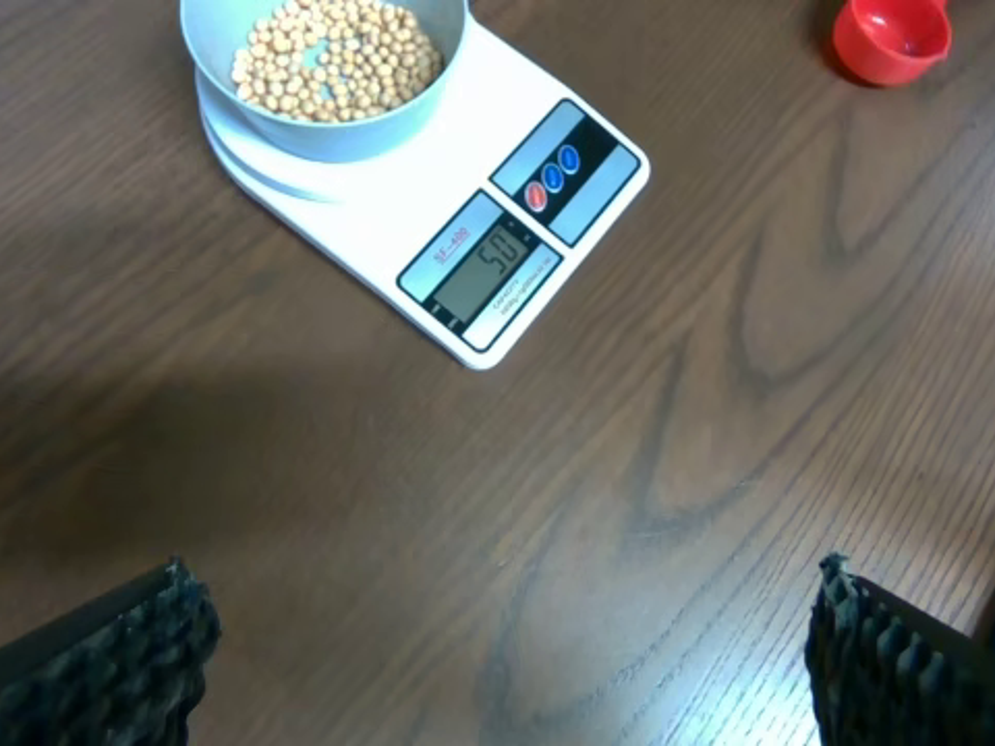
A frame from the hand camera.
[request] left or right for the bowl seen at (353, 146)
[reply] Left
[request] How far past the fingertips, in the pointing direction, is the display seen at (500, 251)?
[reply] 25.8cm
[request] Is the white scale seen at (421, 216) left or right of the gripper, and by how much?
[reply] Left: 4.6cm
[request] left/right distance from the fingertips to the display seen at (500, 251)
[reply] Left: 0.8cm
[request] vertical distance from gripper axis to the bowl seen at (353, 146) (tool frame)?
[reply] Up: 3.1cm
